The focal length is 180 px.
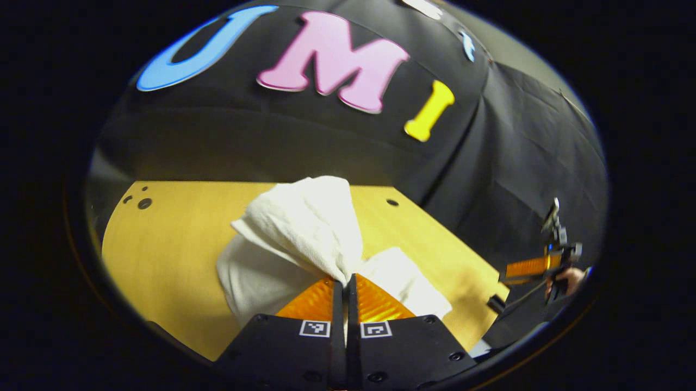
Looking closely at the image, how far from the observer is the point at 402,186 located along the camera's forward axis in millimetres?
771

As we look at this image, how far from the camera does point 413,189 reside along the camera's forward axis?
32.81 inches

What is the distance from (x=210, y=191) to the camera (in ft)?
1.180

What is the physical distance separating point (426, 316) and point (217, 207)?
42.9 cm

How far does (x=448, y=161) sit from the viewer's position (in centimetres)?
83.1

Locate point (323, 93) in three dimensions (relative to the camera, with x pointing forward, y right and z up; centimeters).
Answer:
(33.6, -5.6, 28.2)

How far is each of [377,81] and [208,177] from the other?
537 millimetres

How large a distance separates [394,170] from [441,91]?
44.7 cm

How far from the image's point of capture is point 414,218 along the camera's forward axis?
1.902 ft

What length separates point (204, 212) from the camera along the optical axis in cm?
28.7

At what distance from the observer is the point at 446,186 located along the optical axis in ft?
2.748

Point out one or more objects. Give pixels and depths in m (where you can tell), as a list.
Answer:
- white trousers [304,228]: 0.125 m
- pale wooden counter [174,239]

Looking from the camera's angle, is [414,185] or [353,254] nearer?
[353,254]

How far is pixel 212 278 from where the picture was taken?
0.170 metres

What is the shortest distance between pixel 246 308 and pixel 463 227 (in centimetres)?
103.8

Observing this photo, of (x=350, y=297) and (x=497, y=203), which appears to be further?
(x=497, y=203)

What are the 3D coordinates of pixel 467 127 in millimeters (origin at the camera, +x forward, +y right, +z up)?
(750, 695, 469)

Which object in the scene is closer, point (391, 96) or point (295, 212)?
point (295, 212)
